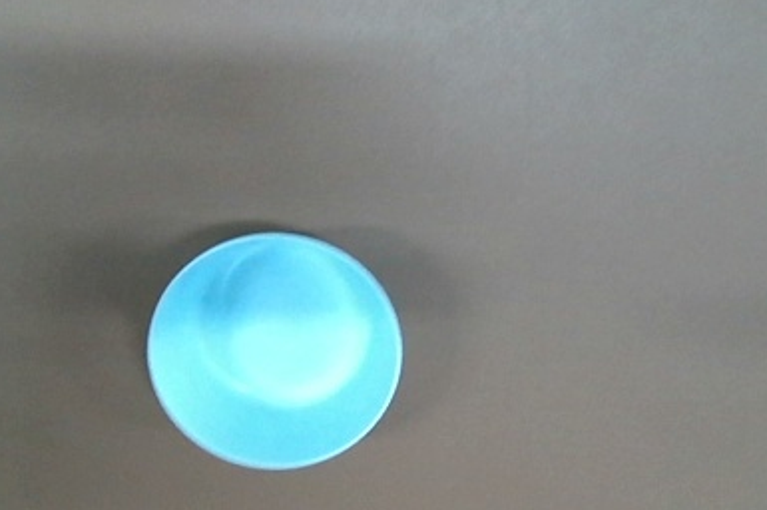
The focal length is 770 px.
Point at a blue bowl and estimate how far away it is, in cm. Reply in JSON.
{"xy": [271, 339], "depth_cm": 40.3}
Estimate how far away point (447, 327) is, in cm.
40.7
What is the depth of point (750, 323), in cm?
40.8
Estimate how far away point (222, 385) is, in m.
0.41
